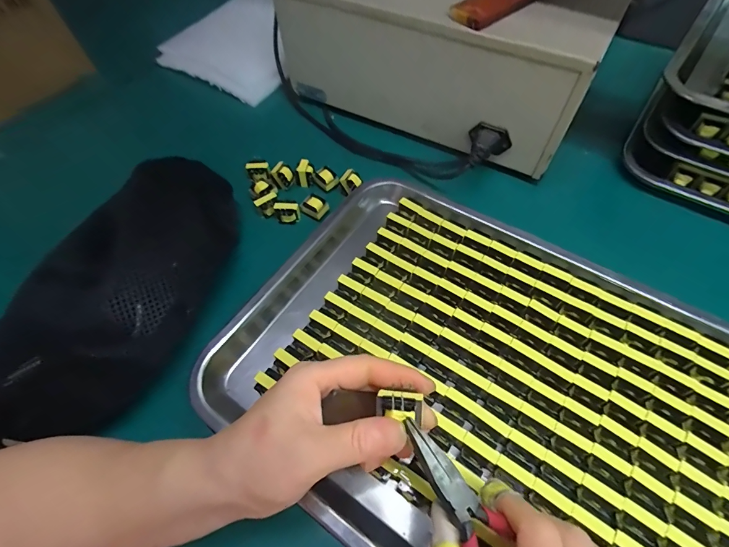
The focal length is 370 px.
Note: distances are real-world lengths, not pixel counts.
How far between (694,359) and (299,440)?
0.299 m

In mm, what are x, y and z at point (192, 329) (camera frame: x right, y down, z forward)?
(-137, 45, 292)

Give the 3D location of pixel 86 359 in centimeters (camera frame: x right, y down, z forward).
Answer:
(-20.3, 6.3, 26.8)

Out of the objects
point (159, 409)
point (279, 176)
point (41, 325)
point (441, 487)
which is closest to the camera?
point (441, 487)

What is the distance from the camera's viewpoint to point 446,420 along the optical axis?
25.7 centimetres

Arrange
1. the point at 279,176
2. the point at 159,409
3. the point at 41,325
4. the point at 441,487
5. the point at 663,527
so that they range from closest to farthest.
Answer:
the point at 441,487 < the point at 663,527 < the point at 41,325 < the point at 159,409 < the point at 279,176

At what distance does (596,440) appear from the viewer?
9.93 inches

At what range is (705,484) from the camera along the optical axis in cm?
23.3

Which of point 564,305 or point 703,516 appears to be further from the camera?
point 564,305

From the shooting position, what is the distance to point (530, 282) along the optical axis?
321 mm

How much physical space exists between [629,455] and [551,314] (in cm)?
10.7

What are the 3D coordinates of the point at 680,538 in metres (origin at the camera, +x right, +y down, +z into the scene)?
(0.188, 0.158, 0.218)

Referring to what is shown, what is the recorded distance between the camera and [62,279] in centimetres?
27.7

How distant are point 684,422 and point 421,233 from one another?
0.243 m

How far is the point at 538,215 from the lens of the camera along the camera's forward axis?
61.8 cm

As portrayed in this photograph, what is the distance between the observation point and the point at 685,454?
24.7 centimetres

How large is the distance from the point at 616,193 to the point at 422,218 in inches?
16.10

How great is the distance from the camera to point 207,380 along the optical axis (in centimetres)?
28.5

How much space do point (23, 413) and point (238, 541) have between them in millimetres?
179

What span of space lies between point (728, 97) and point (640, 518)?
0.375 m

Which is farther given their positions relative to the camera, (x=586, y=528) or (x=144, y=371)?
(x=144, y=371)

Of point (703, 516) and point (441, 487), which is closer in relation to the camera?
point (441, 487)

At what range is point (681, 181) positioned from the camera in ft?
1.281
